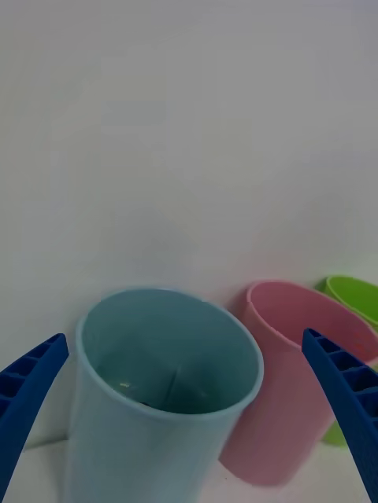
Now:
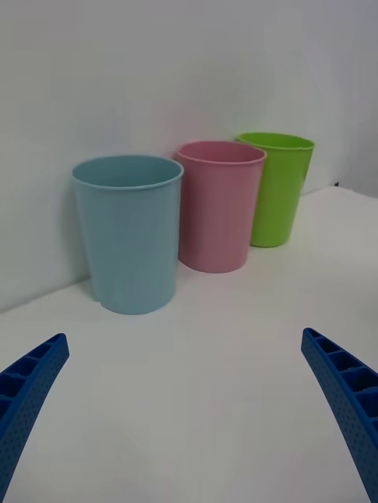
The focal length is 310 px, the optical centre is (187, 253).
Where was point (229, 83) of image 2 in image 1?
[337, 217]
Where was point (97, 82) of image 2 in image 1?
[168, 189]
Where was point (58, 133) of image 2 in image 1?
[88, 247]
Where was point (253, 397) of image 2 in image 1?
out of view
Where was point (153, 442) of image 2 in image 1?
out of view
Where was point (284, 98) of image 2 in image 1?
out of view
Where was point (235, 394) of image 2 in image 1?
out of view
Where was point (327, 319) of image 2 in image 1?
out of view
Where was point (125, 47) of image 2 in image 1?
[222, 152]
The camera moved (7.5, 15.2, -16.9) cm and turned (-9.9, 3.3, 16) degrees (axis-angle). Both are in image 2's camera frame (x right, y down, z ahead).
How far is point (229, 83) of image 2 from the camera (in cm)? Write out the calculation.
In image 1: (337, 217)
Lens distortion: small
With the camera's turn undone = (337, 217) rotated by (9.9, -3.3, -16) degrees = (299, 124)
Disparity in x = 299 − 229 = 70 px
Pixels from centre = 299 − 187 = 112 px
Depth = (focal length × move right − pixels from centre × move ahead) ÷ disparity = (310 × 7.5 − 112 × (-16.9)) ÷ 70 = (2325 − (-1892.8)) ÷ 70 = 4217.8 ÷ 70 = 60.3 cm
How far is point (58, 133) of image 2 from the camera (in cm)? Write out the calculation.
In image 1: (88, 247)
Lens distortion: small
With the camera's turn undone = (88, 247) rotated by (9.9, -3.3, -16) degrees = (62, 224)
Disparity in y = 224 − 133 = 91 px
Pixels from centre = 224 − 253 = -29 px
Depth = (focal length × move down − pixels from centre × move ahead) ÷ disparity = (310 × 15.2 − (-29) × (-16.9)) ÷ 91 = (4712 − 490.1) ÷ 91 = 4221.9 ÷ 91 = 46.4 cm
